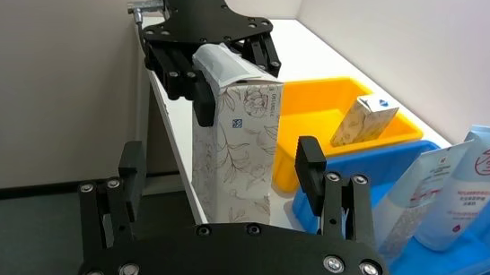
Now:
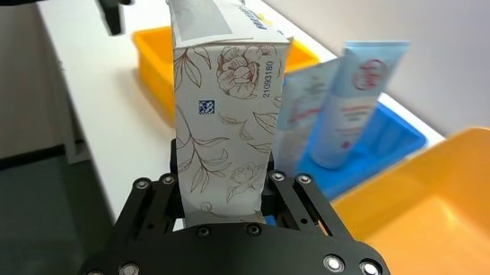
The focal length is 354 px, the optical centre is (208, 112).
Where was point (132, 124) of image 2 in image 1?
hidden
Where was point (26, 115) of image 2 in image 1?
[106, 145]
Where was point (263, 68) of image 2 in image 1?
moved
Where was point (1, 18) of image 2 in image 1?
[103, 56]
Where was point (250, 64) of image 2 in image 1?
moved
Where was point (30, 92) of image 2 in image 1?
[114, 125]
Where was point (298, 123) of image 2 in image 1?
[419, 202]
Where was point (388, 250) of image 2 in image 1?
out of view
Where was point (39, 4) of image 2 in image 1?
hidden
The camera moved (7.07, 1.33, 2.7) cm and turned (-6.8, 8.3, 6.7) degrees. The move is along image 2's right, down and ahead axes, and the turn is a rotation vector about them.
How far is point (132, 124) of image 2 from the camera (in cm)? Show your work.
In image 1: hidden, so can't triangulate
Estimated depth ≈ 50.4 cm
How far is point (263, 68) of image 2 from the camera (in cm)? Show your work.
In image 1: it moved, so can't triangulate
Estimated depth ≈ 11.3 cm
